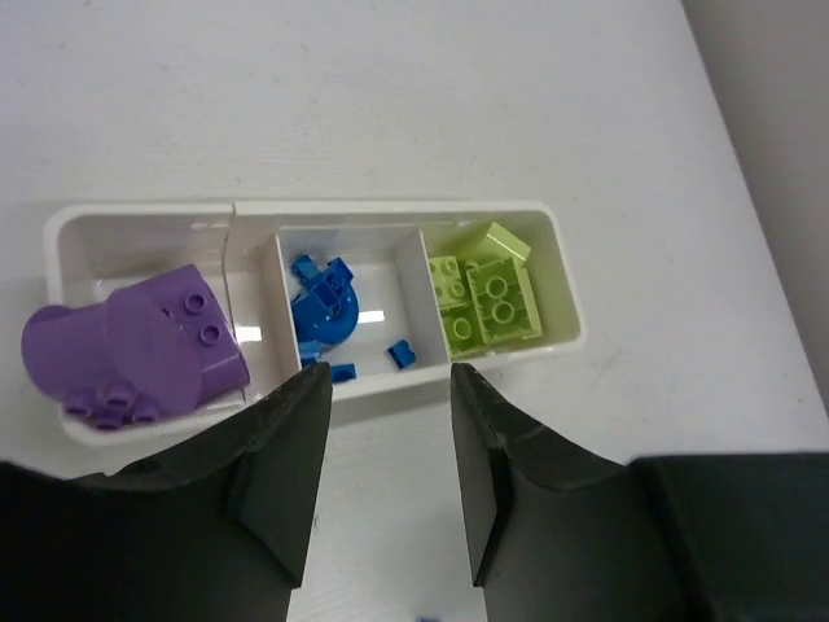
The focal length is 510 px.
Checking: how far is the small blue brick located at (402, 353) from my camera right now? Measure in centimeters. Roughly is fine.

31

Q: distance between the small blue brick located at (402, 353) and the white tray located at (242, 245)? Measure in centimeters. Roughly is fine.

11

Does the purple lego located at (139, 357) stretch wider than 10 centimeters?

no

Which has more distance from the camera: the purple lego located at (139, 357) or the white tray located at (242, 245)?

white tray

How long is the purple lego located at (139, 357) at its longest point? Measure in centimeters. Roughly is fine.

8

